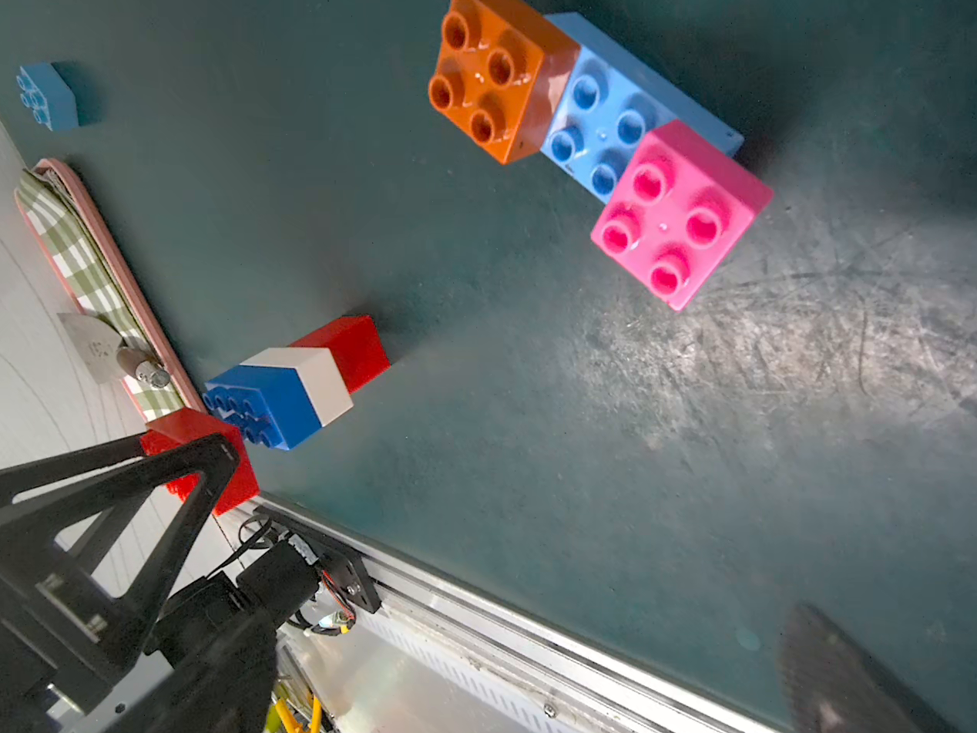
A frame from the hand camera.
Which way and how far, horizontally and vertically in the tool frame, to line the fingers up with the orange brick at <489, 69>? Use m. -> left: 0.006 m, up: 0.088 m
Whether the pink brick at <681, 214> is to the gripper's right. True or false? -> true
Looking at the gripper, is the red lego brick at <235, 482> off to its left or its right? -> left
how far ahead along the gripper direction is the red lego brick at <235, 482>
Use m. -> around 0.125 m
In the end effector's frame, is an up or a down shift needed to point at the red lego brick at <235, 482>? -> down
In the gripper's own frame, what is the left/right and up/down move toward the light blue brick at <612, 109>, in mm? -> right: 28 mm, up: 79 mm
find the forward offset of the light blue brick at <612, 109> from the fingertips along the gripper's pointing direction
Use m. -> around 0.097 m
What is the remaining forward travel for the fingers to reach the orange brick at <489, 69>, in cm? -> around 9.1 cm
